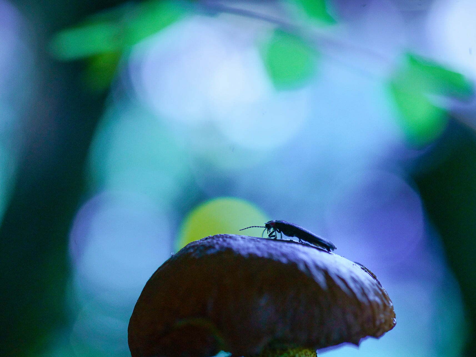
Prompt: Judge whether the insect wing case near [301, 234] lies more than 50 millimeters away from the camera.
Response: Yes

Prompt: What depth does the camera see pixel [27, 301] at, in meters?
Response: Somewhere near 0.082 meters.

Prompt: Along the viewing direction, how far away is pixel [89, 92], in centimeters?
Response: Approximately 9.4 centimeters.

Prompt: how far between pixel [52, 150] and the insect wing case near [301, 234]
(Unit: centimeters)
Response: Around 6.1 centimeters.

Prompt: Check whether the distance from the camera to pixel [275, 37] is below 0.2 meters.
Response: Yes

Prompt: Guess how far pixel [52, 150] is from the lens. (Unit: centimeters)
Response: It's 8.8 centimeters away.

